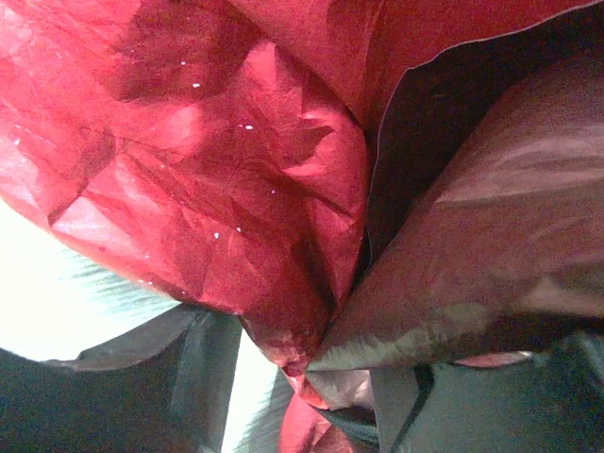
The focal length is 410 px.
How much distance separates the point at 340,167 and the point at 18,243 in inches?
3.55

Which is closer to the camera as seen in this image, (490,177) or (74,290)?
(490,177)

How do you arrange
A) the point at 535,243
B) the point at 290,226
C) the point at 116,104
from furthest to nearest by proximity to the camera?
1. the point at 290,226
2. the point at 116,104
3. the point at 535,243

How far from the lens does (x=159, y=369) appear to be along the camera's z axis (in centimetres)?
6.7

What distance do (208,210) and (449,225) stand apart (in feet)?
0.170

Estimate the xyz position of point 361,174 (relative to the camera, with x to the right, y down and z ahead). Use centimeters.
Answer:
(1.5, -1.3, 10.2)

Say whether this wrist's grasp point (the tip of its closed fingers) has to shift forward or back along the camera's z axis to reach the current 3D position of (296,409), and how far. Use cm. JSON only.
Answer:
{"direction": "forward", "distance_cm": 1.9}

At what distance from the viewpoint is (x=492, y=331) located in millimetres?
58

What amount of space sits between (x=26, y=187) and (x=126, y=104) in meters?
0.025

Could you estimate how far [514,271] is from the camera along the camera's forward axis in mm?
54

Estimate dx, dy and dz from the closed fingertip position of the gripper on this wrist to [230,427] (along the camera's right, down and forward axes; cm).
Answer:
(-2.9, 6.4, 1.9)

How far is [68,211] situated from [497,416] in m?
0.082

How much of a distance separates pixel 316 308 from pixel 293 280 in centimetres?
1.2

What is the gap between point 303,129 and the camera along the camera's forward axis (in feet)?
0.303

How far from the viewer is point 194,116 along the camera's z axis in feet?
0.280

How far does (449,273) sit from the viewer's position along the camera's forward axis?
6.4 cm

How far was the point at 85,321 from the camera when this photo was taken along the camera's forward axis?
0.127 meters

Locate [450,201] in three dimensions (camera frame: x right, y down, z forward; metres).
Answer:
(0.027, -0.005, 0.074)

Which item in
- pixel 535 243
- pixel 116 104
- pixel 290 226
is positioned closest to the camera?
pixel 535 243

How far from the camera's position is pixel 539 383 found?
0.132ft

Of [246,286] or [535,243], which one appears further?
[246,286]

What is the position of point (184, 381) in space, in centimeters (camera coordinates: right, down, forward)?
(-2.3, 3.0, 7.9)

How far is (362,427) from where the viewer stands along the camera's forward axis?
13.4 cm

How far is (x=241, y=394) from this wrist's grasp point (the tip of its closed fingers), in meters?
0.057

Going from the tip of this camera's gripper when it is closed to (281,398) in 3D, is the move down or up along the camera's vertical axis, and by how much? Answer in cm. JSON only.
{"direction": "down", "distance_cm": 5.5}

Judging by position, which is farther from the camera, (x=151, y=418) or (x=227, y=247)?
(x=227, y=247)

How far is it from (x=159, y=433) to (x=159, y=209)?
44mm
